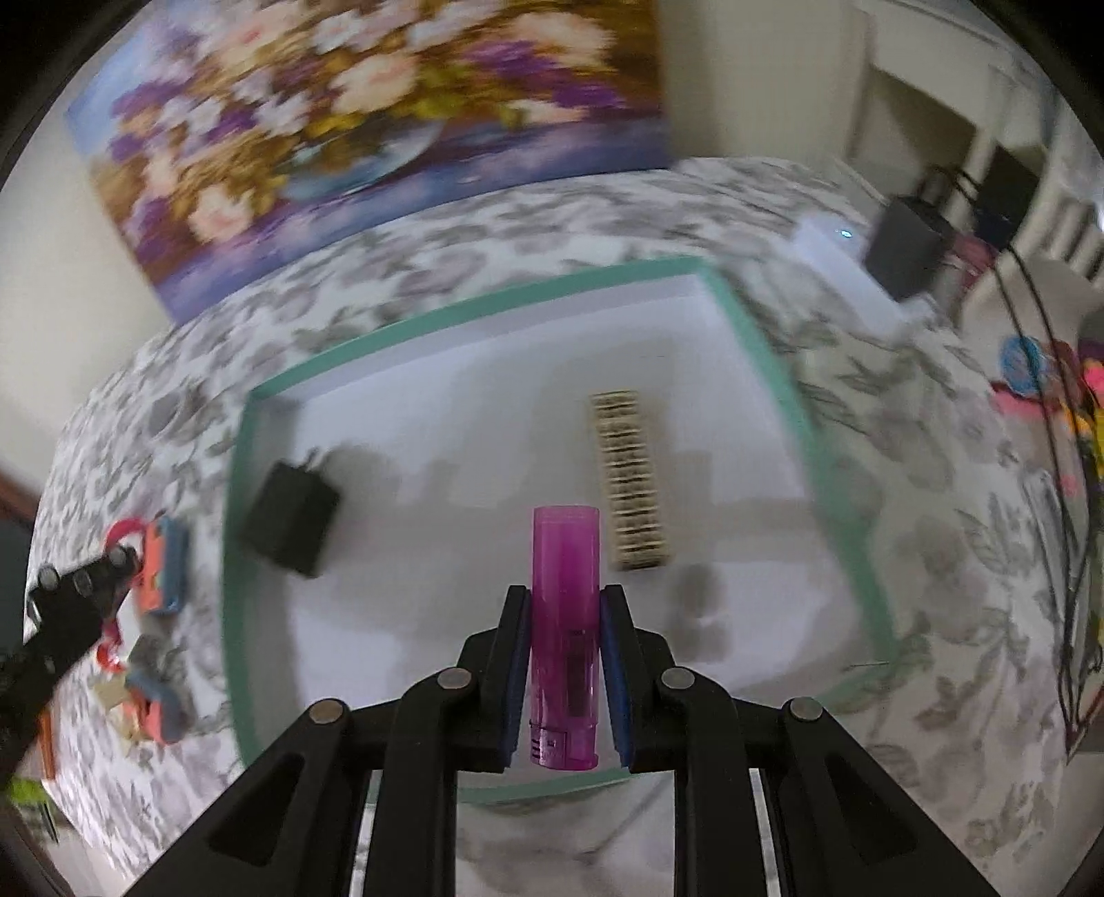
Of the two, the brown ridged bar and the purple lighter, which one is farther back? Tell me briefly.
The brown ridged bar is the more distant one.
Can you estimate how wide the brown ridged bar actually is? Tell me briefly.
Around 2.1 cm across.
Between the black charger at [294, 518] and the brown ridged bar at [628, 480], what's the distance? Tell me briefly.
It's about 15.6 cm.
